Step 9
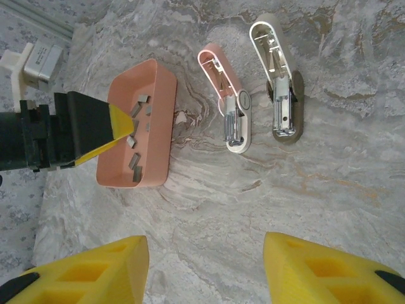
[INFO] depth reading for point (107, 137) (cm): 23.0
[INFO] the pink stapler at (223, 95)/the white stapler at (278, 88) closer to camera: white stapler
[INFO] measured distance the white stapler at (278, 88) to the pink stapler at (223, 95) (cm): 6.3
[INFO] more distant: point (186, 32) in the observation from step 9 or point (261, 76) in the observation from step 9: point (186, 32) in the observation from step 9
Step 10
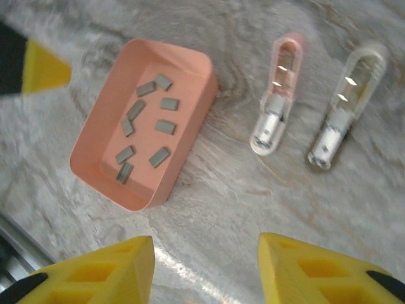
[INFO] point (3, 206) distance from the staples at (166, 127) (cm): 30.6
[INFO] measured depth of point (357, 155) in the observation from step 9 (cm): 19.6
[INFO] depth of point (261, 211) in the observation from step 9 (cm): 24.1
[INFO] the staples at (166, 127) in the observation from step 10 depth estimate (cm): 30.1
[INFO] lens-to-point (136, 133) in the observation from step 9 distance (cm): 41.1
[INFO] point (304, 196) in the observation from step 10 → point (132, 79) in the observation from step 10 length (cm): 25.4
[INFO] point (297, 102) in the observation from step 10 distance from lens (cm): 25.5
